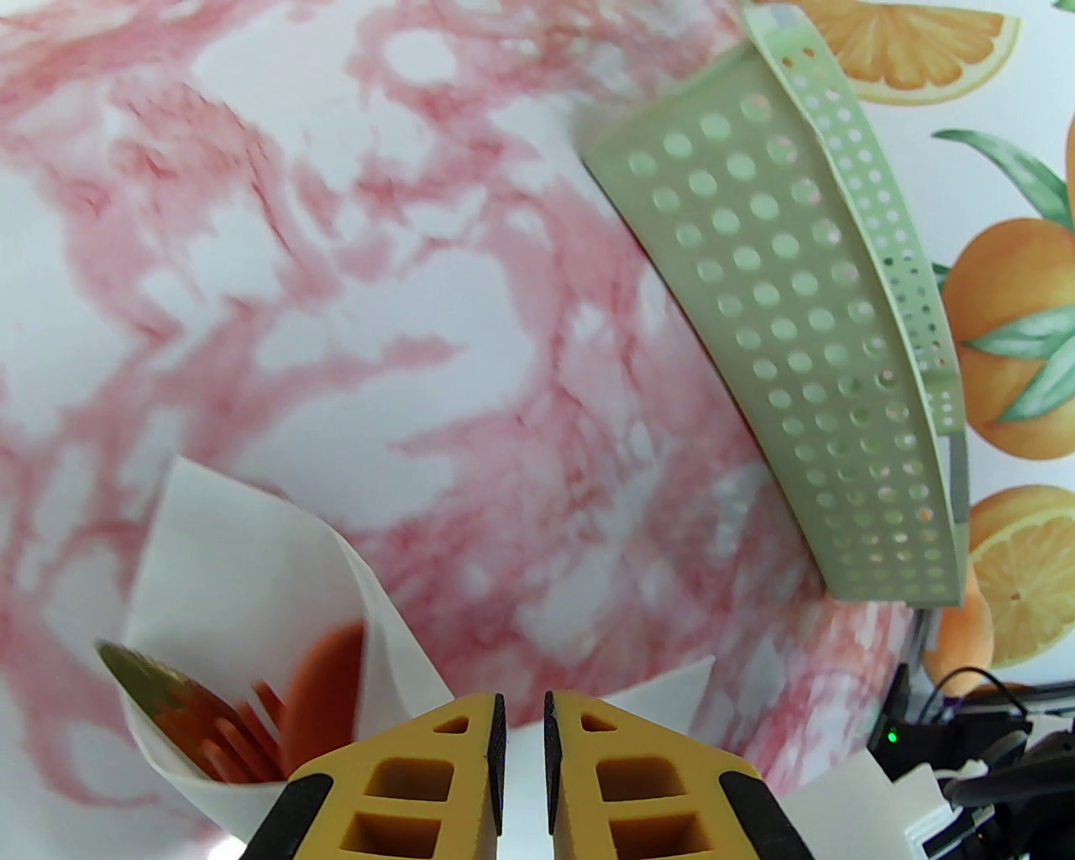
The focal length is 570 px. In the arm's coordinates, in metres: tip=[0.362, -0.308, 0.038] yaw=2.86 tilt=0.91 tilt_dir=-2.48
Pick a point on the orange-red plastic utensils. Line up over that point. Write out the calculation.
Orange-red plastic utensils: pixel (252, 732)
Where the gripper would land: (410, 666)
Gap right in the picture ≈ -0.037 m
Gap up in the picture ≈ -0.014 m
Picture right, in the arm's axes = (cos(yaw), sin(yaw)) = (cos(2.86), sin(2.86)) = (-0.961, 0.278)
Picture up, in the arm's axes = (-sin(yaw), cos(yaw)) = (-0.278, -0.961)
Move = gap right × picture right + gap up × picture up = -0.037 × (-0.961, 0.278) + (-0.014) × (-0.278, -0.961) = (0.039, 0.003) m
Target = tip + move = (0.362, -0.308) + (0.039, 0.003) = (0.401, -0.305) m
Length of the move = √(0.039² + 0.003²) = 0.039 m
Already lined up (within 0.02 m)? 0.039 ≥ 0.02, so no
